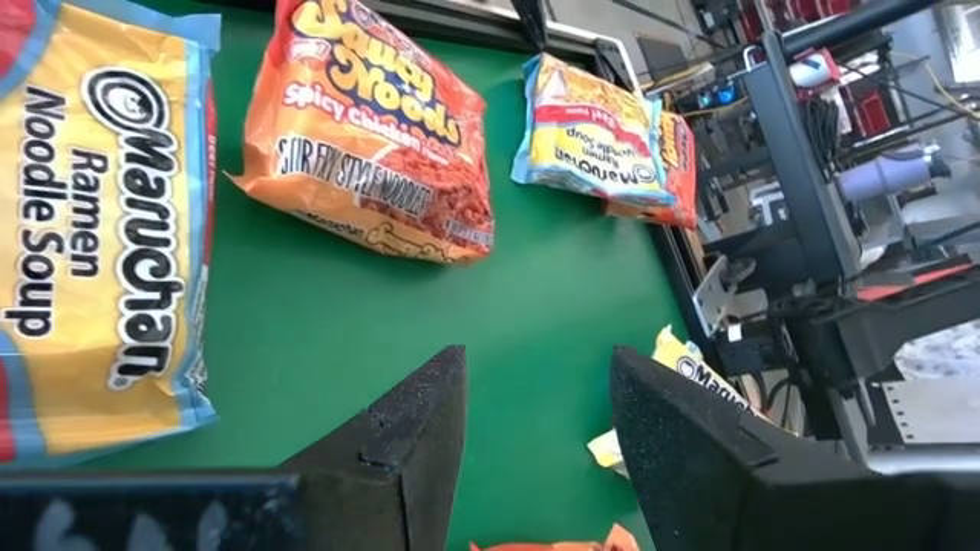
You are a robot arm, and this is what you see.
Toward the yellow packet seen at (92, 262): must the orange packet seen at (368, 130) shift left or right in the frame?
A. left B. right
A. left
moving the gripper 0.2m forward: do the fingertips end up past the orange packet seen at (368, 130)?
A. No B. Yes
B. Yes
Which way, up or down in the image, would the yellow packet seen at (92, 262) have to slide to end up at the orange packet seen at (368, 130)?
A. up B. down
A. up
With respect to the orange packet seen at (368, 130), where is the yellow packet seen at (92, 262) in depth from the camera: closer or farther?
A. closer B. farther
A. closer
